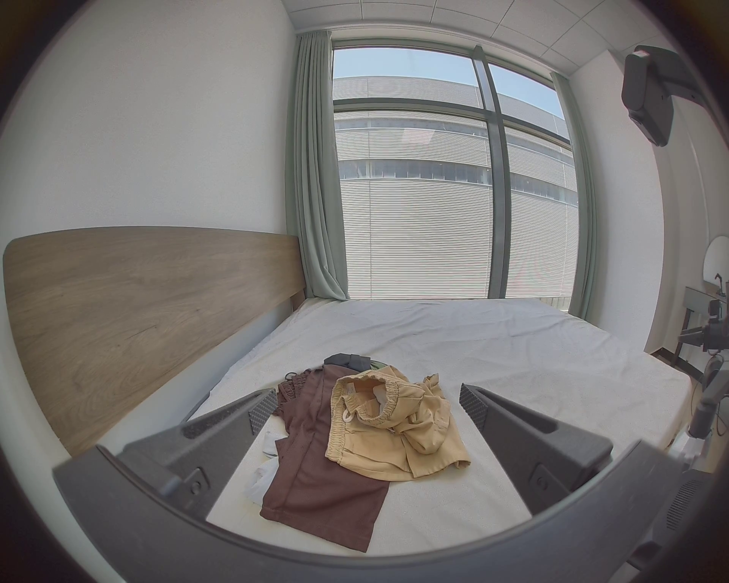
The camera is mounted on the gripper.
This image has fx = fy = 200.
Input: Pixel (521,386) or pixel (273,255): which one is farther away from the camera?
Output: Pixel (273,255).
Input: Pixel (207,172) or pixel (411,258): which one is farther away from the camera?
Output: Pixel (411,258).
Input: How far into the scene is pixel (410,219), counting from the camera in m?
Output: It's roughly 1.44 m from the lens.
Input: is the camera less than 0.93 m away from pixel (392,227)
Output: no
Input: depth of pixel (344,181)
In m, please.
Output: It's about 1.37 m away.
